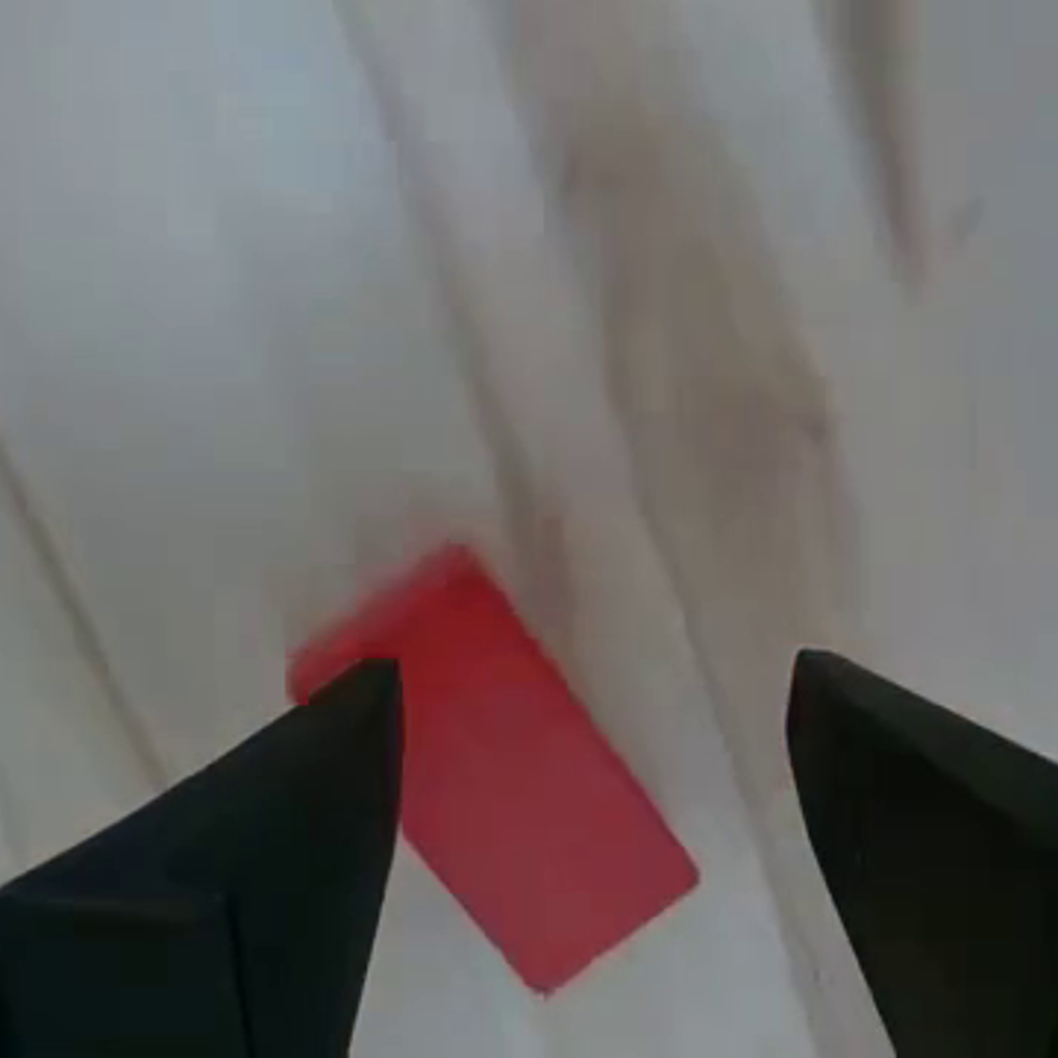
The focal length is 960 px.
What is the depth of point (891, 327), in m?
0.14
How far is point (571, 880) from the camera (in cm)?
13.1
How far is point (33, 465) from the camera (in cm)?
12.0
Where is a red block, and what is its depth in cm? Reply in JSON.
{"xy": [533, 821], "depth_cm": 13.0}
